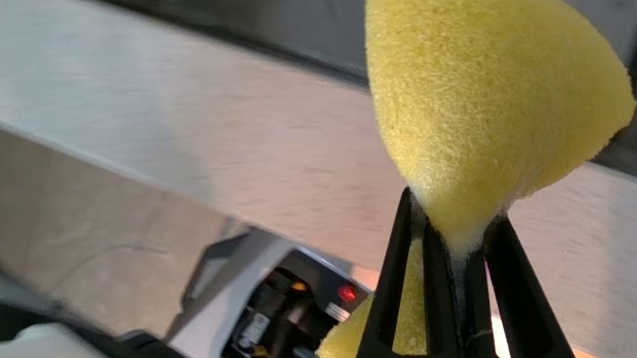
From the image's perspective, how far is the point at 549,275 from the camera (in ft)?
0.943

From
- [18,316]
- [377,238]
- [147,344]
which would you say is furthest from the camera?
[147,344]

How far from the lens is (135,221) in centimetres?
151.4

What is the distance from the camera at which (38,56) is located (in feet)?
1.339

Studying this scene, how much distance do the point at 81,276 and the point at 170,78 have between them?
4.509ft

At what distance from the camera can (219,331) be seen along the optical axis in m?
1.119

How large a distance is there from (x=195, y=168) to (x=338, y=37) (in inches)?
10.58

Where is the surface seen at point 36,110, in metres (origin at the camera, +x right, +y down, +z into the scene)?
(-0.195, -0.046, 0.410)

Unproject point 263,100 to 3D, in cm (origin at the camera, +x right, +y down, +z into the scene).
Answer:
(-3.3, -4.9, 34.8)

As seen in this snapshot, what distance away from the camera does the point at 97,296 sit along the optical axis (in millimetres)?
1563

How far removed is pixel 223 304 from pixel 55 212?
74.4 cm

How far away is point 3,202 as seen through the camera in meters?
1.670

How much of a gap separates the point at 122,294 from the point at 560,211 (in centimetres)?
144.5

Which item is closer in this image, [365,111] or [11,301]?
[365,111]

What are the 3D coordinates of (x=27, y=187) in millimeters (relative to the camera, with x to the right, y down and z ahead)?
(-814, 29, 1640)

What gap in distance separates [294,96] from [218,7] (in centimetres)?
32.8

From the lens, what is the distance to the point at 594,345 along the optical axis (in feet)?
0.916

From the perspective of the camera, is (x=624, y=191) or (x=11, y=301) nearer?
(x=624, y=191)

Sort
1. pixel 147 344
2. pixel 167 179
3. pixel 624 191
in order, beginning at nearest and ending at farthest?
pixel 624 191 → pixel 167 179 → pixel 147 344

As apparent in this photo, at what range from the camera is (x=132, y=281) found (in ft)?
4.987

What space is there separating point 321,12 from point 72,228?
125.4 cm

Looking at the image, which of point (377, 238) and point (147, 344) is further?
point (147, 344)

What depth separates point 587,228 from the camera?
0.918ft
